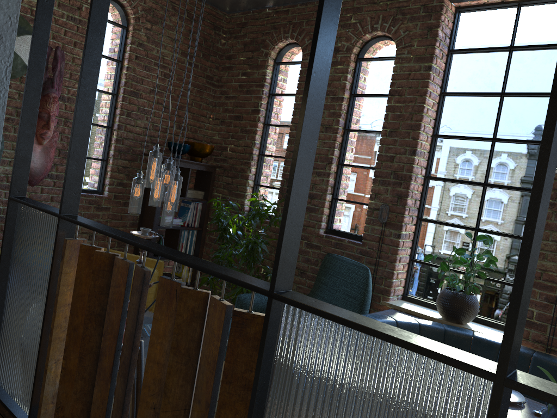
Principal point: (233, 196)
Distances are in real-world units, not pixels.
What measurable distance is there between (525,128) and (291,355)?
3437mm

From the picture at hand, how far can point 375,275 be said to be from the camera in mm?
3833

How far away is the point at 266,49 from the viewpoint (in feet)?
15.7

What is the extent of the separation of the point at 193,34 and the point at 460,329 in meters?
3.63

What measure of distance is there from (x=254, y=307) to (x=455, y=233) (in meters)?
1.67

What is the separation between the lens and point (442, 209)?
12.5ft

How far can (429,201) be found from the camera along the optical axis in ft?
12.7

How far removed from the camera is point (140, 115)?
458cm

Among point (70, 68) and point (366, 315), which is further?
point (70, 68)

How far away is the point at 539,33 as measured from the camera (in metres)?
3.45

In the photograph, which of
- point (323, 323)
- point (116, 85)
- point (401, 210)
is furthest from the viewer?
point (116, 85)

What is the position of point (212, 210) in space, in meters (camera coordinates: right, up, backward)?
(-0.22, -0.15, -5.14)

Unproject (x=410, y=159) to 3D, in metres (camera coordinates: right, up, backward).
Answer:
(1.38, 0.29, -3.72)

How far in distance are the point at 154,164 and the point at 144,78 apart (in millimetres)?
1985

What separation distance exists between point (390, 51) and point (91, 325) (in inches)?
145

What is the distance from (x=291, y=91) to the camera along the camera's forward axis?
15.5 feet

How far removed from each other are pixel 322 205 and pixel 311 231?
0.25 metres

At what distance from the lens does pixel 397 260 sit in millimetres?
3756

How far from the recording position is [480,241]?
3608 millimetres

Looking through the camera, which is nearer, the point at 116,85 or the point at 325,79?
the point at 325,79

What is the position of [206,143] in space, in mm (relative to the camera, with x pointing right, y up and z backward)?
(-293, 585, -5269)

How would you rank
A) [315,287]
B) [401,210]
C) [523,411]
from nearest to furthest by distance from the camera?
1. [523,411]
2. [401,210]
3. [315,287]

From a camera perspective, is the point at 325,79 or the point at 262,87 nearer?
the point at 325,79
